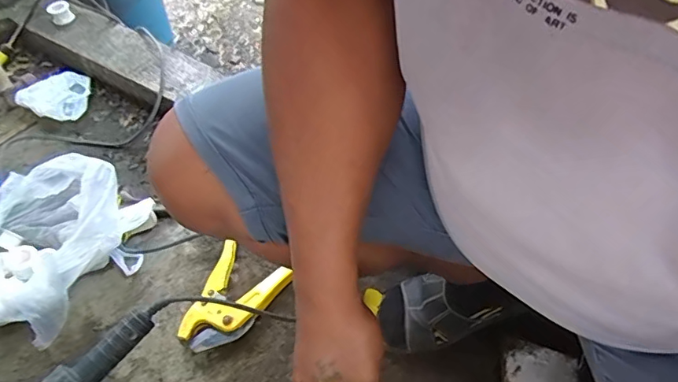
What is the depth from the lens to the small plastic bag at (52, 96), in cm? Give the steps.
Opposite edges: (14, 95), (90, 95)
Physical span across the view ≈ 15.5 cm
Apparent span = 90 - 14 = 76 px
Focal length ≈ 500 px
Distance from the camera = focal length · physical span / apparent span = 500 · 15.5 / 76 = 102.0 cm
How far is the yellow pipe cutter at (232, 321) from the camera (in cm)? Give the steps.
Opposite edges: (235, 242), (180, 341)
Physical span across the view ≈ 16.6 cm
Apparent span = √((235 - 180)² + (341 - 242)²) = 113 px
Distance from the camera = focal length · physical span / apparent span = 500 · 16.6 / 113 = 73.5 cm
